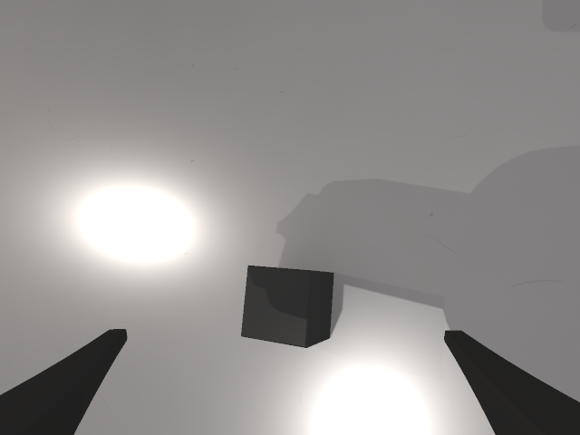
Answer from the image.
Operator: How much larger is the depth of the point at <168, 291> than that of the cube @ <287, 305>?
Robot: It's 0.072 metres farther away.
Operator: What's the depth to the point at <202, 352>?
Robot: It's roughly 0.219 metres from the lens.
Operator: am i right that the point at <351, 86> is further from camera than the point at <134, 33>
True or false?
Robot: false
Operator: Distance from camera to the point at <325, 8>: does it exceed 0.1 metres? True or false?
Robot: true
